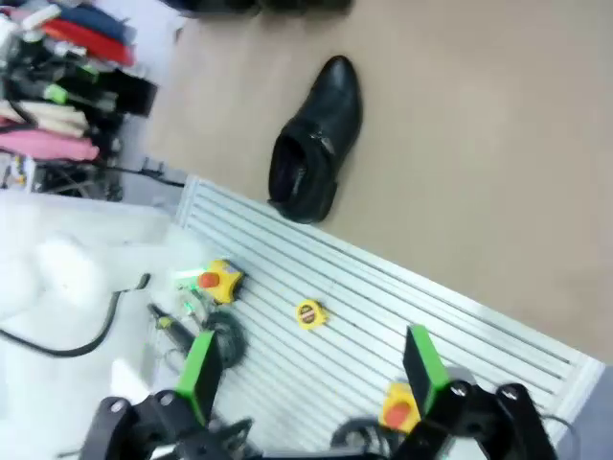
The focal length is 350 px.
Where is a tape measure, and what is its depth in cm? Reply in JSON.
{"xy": [309, 313], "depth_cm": 69.3}
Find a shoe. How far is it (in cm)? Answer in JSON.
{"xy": [313, 144], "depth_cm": 46.1}
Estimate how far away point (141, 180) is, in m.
2.438
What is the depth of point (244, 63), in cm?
64.5
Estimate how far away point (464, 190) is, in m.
0.429
